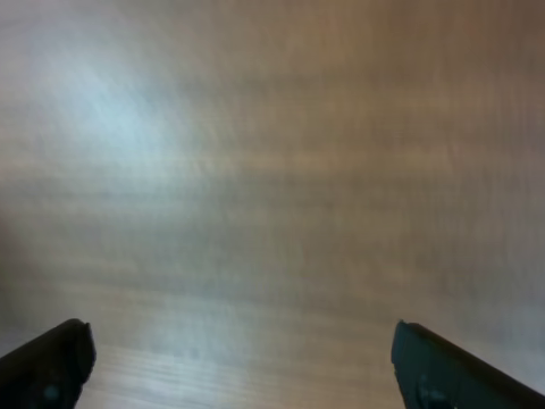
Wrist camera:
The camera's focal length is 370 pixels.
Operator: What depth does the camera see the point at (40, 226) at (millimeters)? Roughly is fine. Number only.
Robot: 266
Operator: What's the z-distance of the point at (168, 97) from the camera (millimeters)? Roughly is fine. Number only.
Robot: 229
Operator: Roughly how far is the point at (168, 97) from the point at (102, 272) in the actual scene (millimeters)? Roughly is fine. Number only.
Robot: 133
